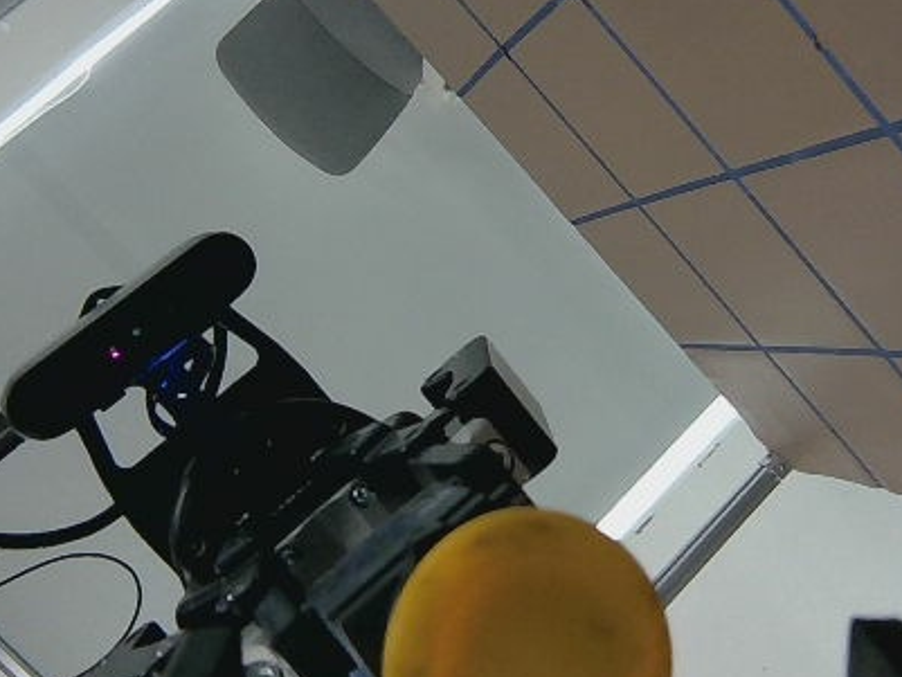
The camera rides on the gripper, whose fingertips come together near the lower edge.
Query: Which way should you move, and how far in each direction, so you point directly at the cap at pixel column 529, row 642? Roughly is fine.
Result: Move 3 mm to the left and 14 mm up to align with the cap at pixel column 529, row 642.
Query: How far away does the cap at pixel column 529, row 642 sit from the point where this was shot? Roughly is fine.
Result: The camera is 133 mm from the cap at pixel column 529, row 642.
